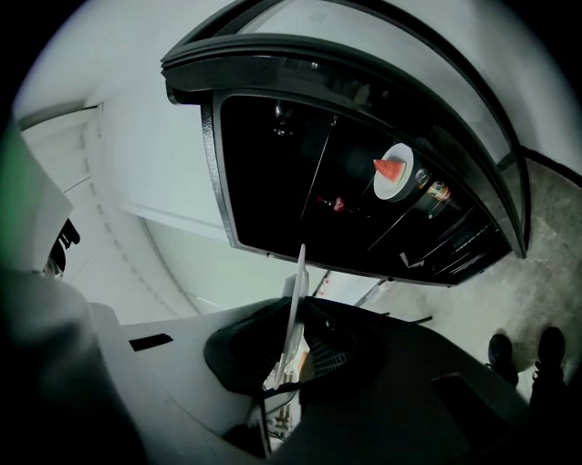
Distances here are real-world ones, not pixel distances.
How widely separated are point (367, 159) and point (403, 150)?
12.5 centimetres

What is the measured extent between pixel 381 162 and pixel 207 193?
0.811 m

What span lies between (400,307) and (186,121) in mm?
1653

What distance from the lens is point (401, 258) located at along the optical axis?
41.2cm

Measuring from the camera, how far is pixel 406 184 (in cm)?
23.4

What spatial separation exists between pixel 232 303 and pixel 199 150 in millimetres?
2272

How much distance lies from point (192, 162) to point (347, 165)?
0.737m

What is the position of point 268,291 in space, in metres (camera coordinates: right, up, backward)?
(-0.284, -0.742, -1.652)

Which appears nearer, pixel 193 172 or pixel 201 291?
pixel 193 172

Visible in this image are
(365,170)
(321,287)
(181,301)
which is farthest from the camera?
(181,301)

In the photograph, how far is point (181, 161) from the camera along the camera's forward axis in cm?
59.1

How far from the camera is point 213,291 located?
1.904m

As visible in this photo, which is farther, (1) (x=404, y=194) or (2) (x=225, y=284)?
(2) (x=225, y=284)

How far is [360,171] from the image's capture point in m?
0.384

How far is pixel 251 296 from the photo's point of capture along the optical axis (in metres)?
1.819

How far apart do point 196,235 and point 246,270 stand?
617 millimetres

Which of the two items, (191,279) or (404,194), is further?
(191,279)

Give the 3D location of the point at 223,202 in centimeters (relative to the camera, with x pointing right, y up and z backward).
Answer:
(-13.0, 5.6, -24.6)

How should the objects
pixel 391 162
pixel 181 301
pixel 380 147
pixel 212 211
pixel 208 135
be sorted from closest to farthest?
pixel 208 135
pixel 391 162
pixel 380 147
pixel 212 211
pixel 181 301

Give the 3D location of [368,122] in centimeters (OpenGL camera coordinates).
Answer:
(8.1, 11.8, -11.1)

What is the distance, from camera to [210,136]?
150 millimetres

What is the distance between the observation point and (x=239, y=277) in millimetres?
1527

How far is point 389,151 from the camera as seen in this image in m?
0.289
